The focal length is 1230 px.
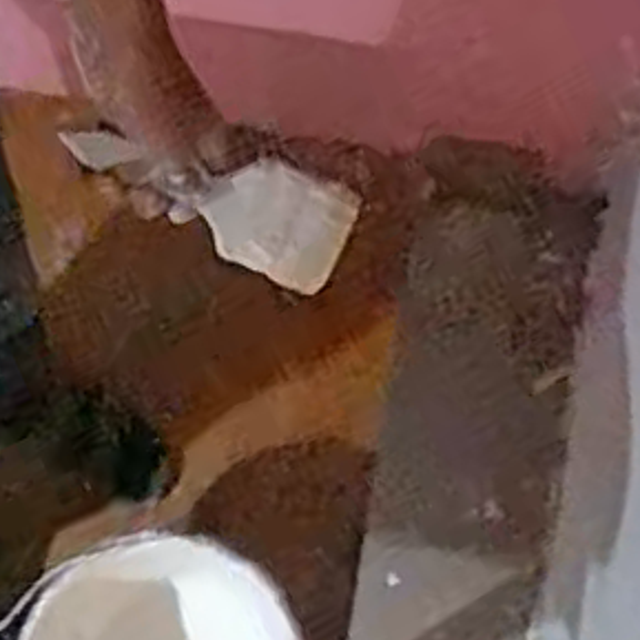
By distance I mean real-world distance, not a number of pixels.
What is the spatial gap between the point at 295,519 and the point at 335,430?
0.111m

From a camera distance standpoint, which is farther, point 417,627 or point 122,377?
point 417,627

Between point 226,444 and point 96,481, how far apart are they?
0.155m

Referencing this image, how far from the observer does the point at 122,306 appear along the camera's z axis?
4.694 ft

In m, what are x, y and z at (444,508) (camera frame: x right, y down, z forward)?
(0.222, 0.339, 2.255)

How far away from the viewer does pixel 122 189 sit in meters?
0.662

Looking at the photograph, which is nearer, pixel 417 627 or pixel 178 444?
pixel 178 444

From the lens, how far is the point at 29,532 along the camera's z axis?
4.563 feet

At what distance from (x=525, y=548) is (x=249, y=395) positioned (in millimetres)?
908

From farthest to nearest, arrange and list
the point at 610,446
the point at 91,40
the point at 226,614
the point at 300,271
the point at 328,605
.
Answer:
1. the point at 610,446
2. the point at 328,605
3. the point at 226,614
4. the point at 300,271
5. the point at 91,40

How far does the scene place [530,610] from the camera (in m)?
2.142

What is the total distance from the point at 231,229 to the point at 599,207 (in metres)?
1.526

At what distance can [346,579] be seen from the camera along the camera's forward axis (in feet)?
4.651

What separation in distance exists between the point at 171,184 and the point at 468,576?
5.455 feet

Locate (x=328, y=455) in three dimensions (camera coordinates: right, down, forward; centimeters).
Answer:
(1.0, 15.6, 143.7)

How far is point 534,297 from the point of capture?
219.4cm

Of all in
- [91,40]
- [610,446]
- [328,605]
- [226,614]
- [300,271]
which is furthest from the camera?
[610,446]

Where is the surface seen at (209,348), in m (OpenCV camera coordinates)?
(-0.130, 0.034, 1.441)

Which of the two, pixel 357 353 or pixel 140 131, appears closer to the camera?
pixel 140 131

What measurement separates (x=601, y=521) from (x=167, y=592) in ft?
3.278

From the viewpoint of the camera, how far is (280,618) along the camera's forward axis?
47.46 inches

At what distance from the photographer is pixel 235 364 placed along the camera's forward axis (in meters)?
1.444

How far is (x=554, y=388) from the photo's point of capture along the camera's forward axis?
7.107 feet
